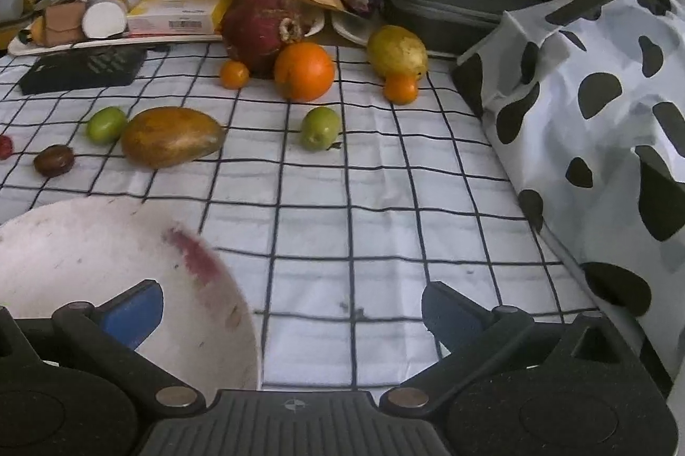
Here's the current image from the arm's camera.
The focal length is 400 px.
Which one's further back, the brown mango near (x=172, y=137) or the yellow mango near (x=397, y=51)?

the yellow mango

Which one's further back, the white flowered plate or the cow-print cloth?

the cow-print cloth

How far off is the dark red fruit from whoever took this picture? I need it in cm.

approximately 32.2 centimetres

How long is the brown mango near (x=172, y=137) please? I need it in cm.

approximately 7.3 centimetres

